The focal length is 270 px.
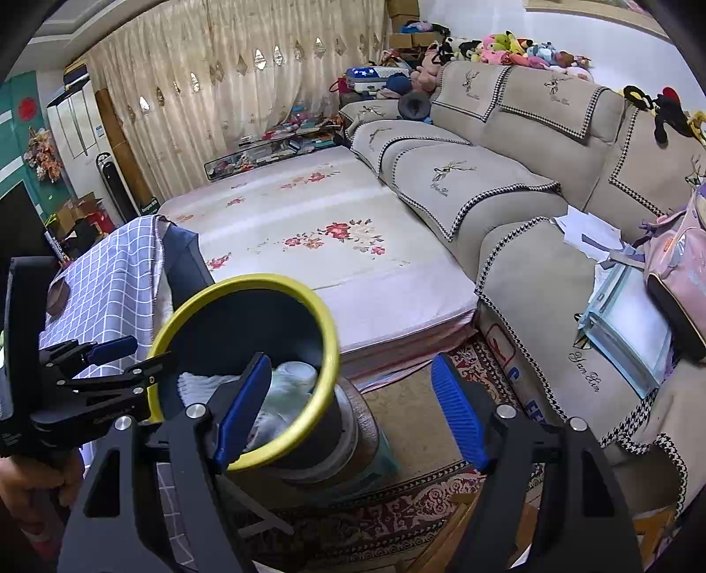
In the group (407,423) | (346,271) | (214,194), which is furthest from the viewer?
(214,194)

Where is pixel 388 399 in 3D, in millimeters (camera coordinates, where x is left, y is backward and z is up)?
(-123, -830, -364)

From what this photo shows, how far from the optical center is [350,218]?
1272 millimetres

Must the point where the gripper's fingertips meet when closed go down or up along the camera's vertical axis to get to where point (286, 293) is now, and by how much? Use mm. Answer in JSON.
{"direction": "up", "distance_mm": 31}

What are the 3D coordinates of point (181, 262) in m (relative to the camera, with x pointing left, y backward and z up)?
(0.364, -0.499, 0.057)

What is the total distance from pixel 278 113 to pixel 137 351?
8.798 feet

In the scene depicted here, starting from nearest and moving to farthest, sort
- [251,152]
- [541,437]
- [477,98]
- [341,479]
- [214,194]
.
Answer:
[541,437]
[341,479]
[477,98]
[214,194]
[251,152]

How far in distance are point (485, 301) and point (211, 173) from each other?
2398 millimetres

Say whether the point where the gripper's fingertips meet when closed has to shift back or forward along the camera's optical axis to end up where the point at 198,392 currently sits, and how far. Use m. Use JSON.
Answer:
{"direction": "forward", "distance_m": 0.152}

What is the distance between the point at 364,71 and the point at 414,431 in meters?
2.268

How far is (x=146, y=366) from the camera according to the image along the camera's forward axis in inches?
5.91

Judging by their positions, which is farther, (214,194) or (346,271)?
(214,194)

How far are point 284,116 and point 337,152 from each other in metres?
0.797

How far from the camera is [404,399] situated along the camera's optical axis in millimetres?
825

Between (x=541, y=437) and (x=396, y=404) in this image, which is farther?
(x=396, y=404)

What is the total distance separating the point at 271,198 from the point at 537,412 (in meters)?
1.712

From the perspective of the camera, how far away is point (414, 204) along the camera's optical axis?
1089mm

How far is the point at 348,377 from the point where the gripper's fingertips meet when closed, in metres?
0.759

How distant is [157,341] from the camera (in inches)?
10.34

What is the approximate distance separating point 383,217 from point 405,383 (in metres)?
0.757

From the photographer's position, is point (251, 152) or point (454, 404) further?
point (251, 152)

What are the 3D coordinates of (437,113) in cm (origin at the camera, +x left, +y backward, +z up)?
(-59.8, -153.0, 122.0)

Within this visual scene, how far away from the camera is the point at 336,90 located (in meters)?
2.100

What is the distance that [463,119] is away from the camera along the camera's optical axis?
1.319m

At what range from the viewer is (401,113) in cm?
163.2

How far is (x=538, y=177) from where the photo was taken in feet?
2.751

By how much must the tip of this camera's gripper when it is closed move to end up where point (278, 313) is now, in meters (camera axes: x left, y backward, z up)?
(0.093, -0.206, 0.005)
